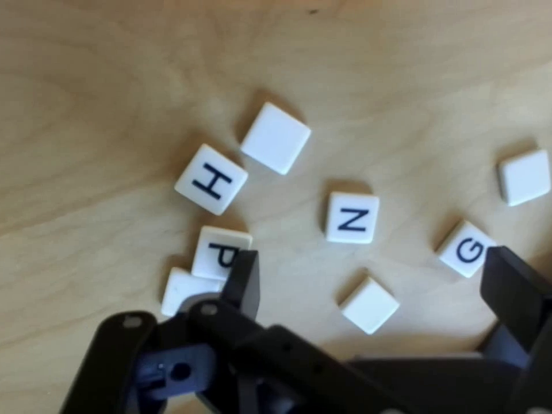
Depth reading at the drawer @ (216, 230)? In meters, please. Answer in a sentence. I can't tell, because I don't see any drawer.
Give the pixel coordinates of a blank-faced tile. (370, 306)
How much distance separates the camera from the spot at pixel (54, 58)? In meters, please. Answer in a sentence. The camera is separated from the spot at pixel (54, 58) by 0.132 metres.
